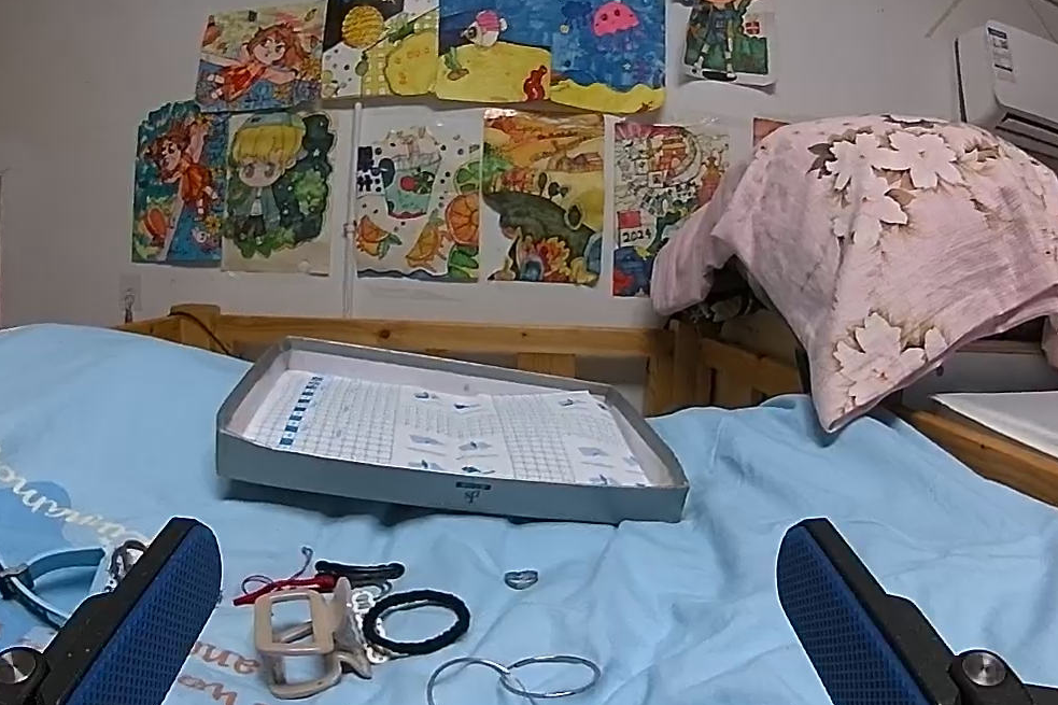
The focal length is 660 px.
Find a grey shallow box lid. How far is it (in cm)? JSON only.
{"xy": [456, 498], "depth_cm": 44.0}
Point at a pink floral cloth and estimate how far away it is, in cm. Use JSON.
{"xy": [919, 245], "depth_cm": 56.2}
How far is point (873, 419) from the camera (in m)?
0.525
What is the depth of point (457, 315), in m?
1.375
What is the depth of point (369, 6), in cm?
130.2
